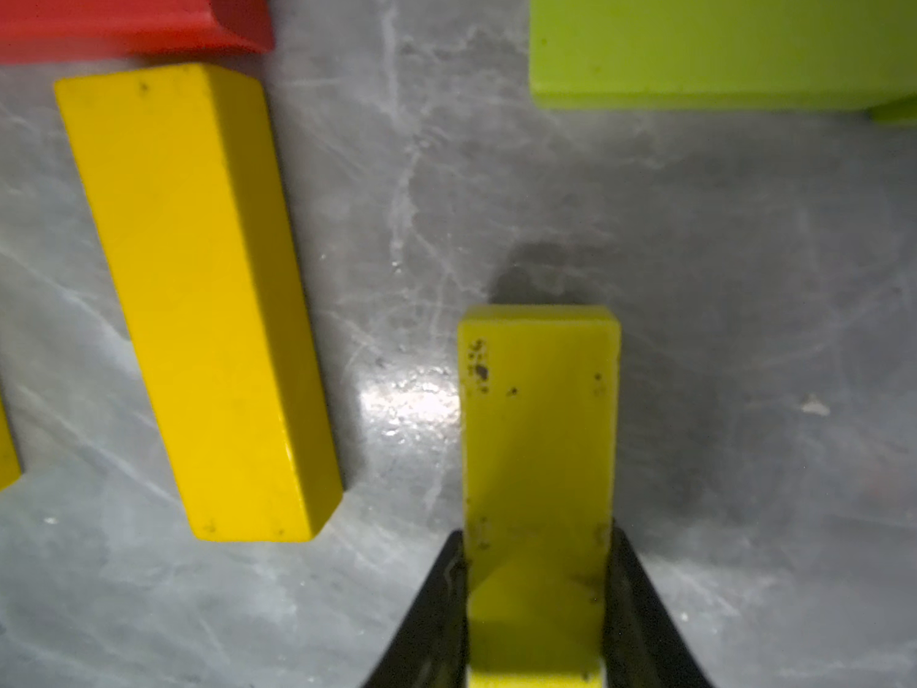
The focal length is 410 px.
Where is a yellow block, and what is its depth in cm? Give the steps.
Pixel: (169, 130)
Edge pixels: (155, 68), (249, 540)
Apparent size = √((249 - 155)² + (540 - 68)²) = 481 px
Physical size ≈ 8.9 cm
Depth = focal length × physical size / apparent size = 410 × 8.9 / 481 = 7.6 cm
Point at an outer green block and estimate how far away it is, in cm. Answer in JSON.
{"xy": [770, 33], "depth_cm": 6.0}
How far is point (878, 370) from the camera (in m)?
0.086
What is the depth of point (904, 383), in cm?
8.7
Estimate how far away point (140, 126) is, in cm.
7.1
